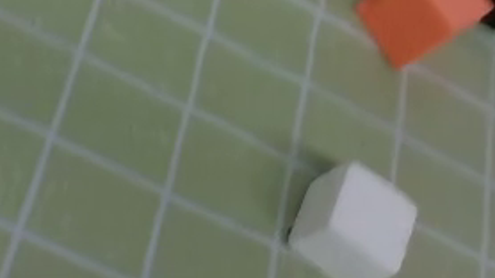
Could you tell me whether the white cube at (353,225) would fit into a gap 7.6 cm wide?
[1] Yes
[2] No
[1] Yes

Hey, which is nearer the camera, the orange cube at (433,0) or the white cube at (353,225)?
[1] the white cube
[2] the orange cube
[1] the white cube

